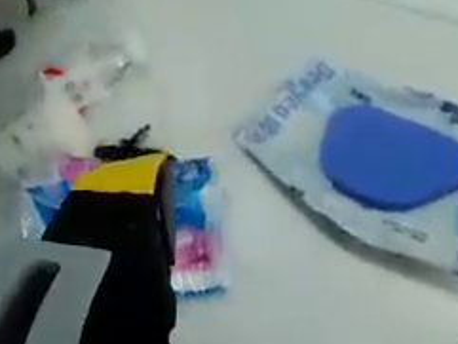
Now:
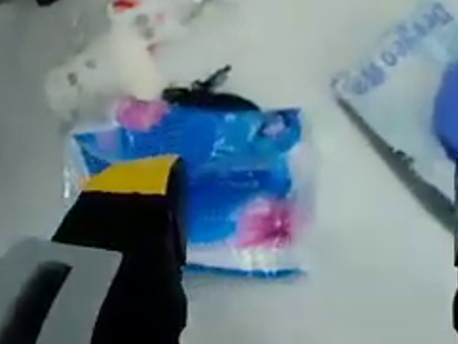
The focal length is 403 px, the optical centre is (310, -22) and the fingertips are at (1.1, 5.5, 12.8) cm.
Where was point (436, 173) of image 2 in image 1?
[325, 204]
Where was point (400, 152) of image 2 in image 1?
[293, 188]
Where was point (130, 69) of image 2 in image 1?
[65, 130]
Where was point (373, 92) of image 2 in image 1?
[270, 140]
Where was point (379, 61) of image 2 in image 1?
[273, 114]
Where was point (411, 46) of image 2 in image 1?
[301, 100]
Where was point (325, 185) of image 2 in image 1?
[234, 220]
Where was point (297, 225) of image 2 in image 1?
[216, 252]
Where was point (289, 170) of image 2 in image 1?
[203, 206]
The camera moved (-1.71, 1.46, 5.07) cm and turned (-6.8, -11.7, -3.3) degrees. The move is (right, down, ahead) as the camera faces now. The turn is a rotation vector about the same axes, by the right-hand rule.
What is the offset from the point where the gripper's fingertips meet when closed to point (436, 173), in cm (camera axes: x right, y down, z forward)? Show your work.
Same point in image 1: (325, 204)
Lens distortion: too large to triangulate
Estimated depth ≈ 18.0 cm
Right of the camera ≈ 6.3 cm
Down from the camera ≈ 9.9 cm
Offset = (right, down, depth) − fingertips = (6.3, 9.9, 18.0) − (1.1, 5.5, 12.8) = (5.2, 4.4, 5.2) cm
Between the fingers? no
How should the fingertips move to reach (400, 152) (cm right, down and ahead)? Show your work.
Same point in image 1: (293, 188)
Lens distortion: too large to triangulate
Estimated depth ≈ 19.5 cm
Right of the camera ≈ 4.7 cm
Down from the camera ≈ 9.2 cm
Offset = (right, down, depth) − fingertips = (4.7, 9.2, 19.5) − (1.1, 5.5, 12.8) = (3.6, 3.7, 6.7) cm
Between the fingers? no
